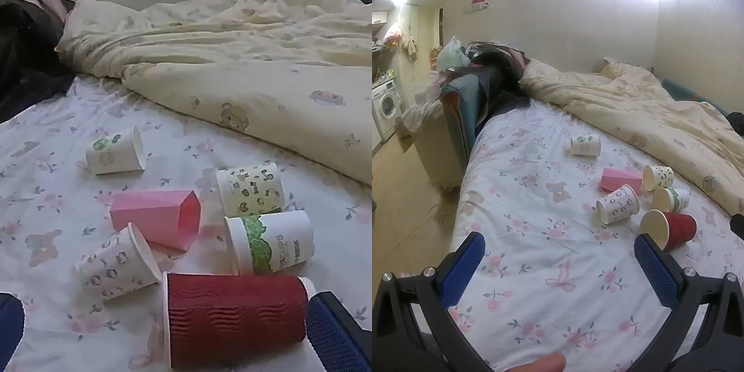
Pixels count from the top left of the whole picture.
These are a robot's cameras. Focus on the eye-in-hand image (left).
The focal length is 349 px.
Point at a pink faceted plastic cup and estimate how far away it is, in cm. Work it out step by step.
Pixel: (158, 217)
Endpoints: (112, 221), (200, 221)
Apparent size = 200 - 112 = 88 px
Real size ≈ 10.5 cm
Distance = focal length × real size / apparent size = 349 × 10.5 / 88 = 41.6 cm
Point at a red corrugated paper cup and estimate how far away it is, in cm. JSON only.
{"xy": [237, 319], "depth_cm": 25.2}
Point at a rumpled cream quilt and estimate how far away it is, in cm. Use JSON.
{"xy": [347, 76], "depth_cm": 52.4}
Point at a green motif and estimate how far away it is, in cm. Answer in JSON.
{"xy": [101, 143], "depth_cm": 52.0}
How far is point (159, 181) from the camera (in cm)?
51.1
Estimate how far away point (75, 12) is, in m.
1.14
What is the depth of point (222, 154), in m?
0.52
